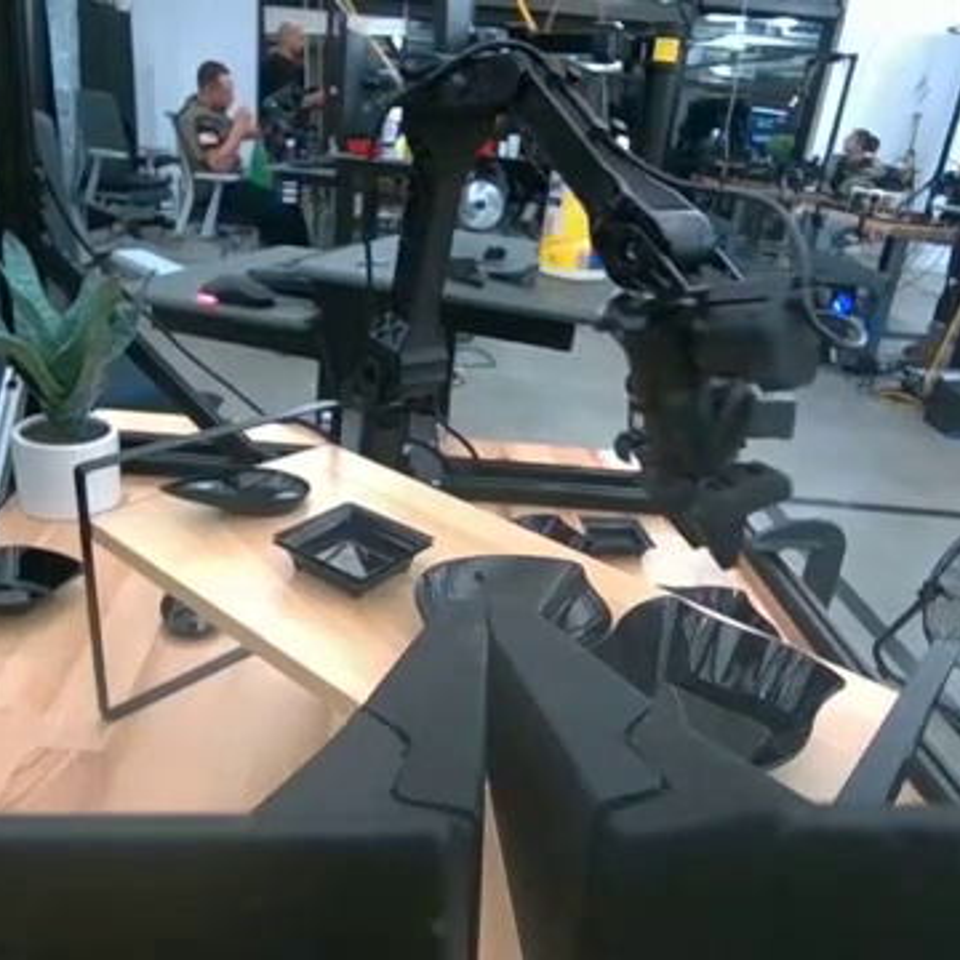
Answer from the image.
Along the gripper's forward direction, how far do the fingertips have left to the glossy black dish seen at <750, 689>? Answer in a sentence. The fingertips would come level with the glossy black dish seen at <750, 689> after a forward move of 213 millimeters.
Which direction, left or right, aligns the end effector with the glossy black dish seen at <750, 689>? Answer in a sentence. With the gripper as reference, the glossy black dish seen at <750, 689> sits to the right.
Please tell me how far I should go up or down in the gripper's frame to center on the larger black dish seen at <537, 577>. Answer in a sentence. In the gripper's own frame, the vertical correction needed to align with the larger black dish seen at <537, 577> is 132 millimeters down.
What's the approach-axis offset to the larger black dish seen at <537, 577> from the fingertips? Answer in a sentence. The larger black dish seen at <537, 577> lies ahead of the gripper tips, along the gripper axis, by 281 millimeters.
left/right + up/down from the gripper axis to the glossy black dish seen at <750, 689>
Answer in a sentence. The alignment correction needed for the glossy black dish seen at <750, 689> in the gripper frame is 135 millimeters right and 151 millimeters down.
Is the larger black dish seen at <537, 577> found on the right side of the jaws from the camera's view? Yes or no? yes
